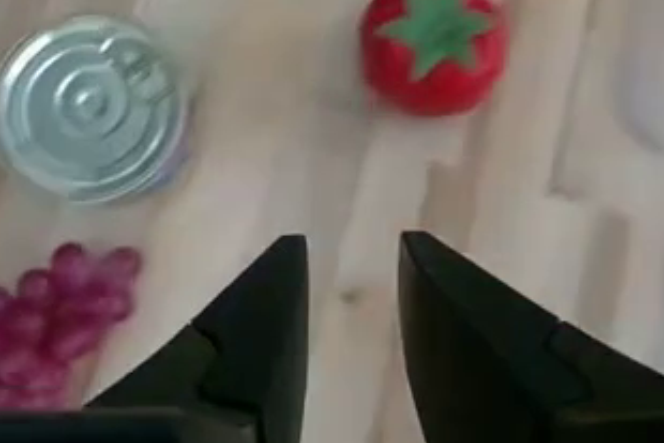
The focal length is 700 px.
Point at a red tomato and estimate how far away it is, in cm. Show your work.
Position in the image: (435, 28)
Edge pixels: (360, 43), (508, 43)
Apparent size = 508 - 360 = 148 px
Actual size ≈ 6.2 cm
Depth = focal length × actual size / apparent size = 700 × 6.2 / 148 = 29.3 cm
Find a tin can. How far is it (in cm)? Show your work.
Position in the image: (86, 105)
Edge pixels: (58, 26), (120, 197)
Apparent size = √((120 - 58)² + (197 - 26)²) = 182 px
Actual size ≈ 8.2 cm
Depth = focal length × actual size / apparent size = 700 × 8.2 / 182 = 31.5 cm
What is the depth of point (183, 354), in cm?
6.7
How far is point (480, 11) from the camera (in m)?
0.29
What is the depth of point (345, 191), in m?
0.33
